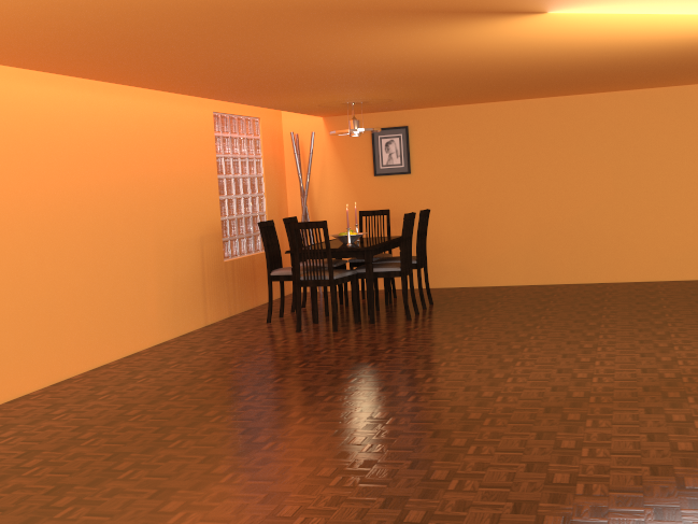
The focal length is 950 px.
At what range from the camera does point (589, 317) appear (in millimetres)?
6749

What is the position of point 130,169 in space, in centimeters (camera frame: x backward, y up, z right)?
(-649, 63, -149)

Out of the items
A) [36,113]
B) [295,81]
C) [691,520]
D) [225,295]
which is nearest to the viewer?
[691,520]

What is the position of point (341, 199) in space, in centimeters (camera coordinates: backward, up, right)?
(-935, 61, -8)

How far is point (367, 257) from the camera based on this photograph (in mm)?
7058

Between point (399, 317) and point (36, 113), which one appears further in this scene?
point (399, 317)

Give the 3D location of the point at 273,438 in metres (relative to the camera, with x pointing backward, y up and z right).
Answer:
(-4.02, -0.74, -0.32)

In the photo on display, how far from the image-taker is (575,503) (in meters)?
3.02

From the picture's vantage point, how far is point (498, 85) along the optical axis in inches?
285

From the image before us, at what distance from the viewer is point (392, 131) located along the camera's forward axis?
914 centimetres

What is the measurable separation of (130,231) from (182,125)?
3.94ft

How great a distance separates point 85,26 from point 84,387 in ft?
7.88

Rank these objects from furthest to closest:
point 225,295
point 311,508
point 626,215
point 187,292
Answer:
point 626,215 > point 225,295 > point 187,292 > point 311,508

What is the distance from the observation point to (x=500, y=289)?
8708mm

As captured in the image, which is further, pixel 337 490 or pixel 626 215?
pixel 626 215

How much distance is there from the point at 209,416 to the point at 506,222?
5063 mm

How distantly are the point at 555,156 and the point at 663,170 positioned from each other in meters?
0.94

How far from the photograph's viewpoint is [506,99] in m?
8.64

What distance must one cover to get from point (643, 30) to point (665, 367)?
5.62 feet

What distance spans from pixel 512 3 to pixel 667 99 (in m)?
5.15

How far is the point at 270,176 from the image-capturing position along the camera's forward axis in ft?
29.8

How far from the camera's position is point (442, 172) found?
9059 millimetres
